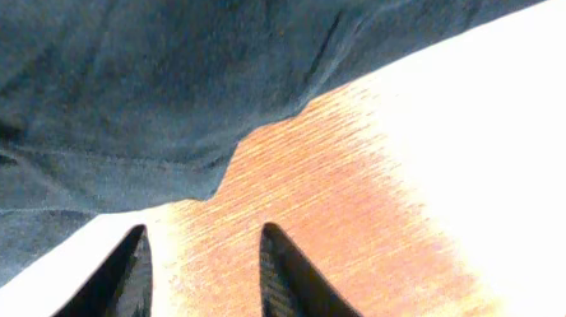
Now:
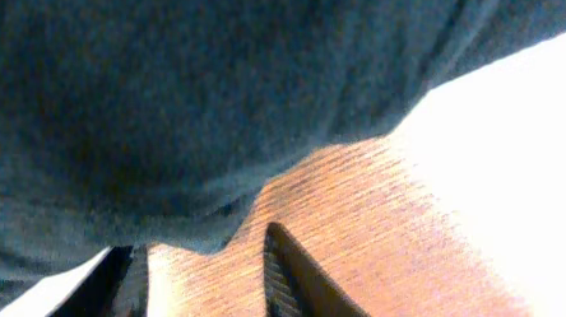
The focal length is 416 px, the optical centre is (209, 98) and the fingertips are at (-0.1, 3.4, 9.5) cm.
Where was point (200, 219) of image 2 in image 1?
[195, 169]
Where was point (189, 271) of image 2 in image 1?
[190, 217]
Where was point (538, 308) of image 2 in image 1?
[460, 252]
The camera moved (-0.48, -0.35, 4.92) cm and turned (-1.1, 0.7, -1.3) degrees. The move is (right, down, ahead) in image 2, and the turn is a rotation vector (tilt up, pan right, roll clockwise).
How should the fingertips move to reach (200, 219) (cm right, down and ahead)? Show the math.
Match in image 1: (195, 169)
Lens distortion: small
Corrected for the turn = (195, 169) rotated by (1.1, -0.7, 1.3) degrees = (188, 160)
Disparity in y = 160 - 219 = -59 px
Pixels from centre = 160 - 98 = 62 px
Depth = (focal length · move down - pixels from centre · move ahead) / disparity = (416 · (-0.35) - 62 · 4.92) / (-59) = (-145.6 - 305.04) / (-59) = -450.64 / (-59) = 7.6 cm
Right of the camera = (x - centre x) · depth / focal length = (200 - 209) · 7.6 / 416 = -0.2 cm
Down from the camera = (y - centre y) · depth / focal length = (219 - 98) · 7.6 / 416 = 2.2 cm
From the fingertips = (right, down, depth) - fingertips = (-0.2, 2.2, 7.6) - (-0.1, 3.4, 9.5) = (-0.1, -1.2, -1.9) cm
If I closed now, would that point be between the fingertips? no
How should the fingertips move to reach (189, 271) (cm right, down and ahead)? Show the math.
Match in image 1: (190, 217)
Lens distortion: small
Corrected for the turn = (190, 217) rotated by (1.1, -0.7, 1.3) degrees = (182, 208)
Disparity in y = 208 - 271 = -63 px
Pixels from centre = 208 - 98 = 110 px
Depth = (focal length · move down - pixels from centre · move ahead) / disparity = (416 · (-0.35) - 110 · 4.92) / (-63) = (-145.6 - 541.2) / (-63) = -686.8 / (-63) = 10.9 cm
Right of the camera = (x - centre x) · depth / focal length = (189 - 209) · 10.9 / 416 = -0.5 cm
Down from the camera = (y - centre y) · depth / focal length = (271 - 98) · 10.9 / 416 = 4.5 cm
From the fingertips = (right, down, depth) - fingertips = (-0.5, 4.5, 10.9) - (-0.1, 3.4, 9.5) = (-0.4, 1.1, 1.4) cm
If I closed now, would that point be between the fingertips? maybe
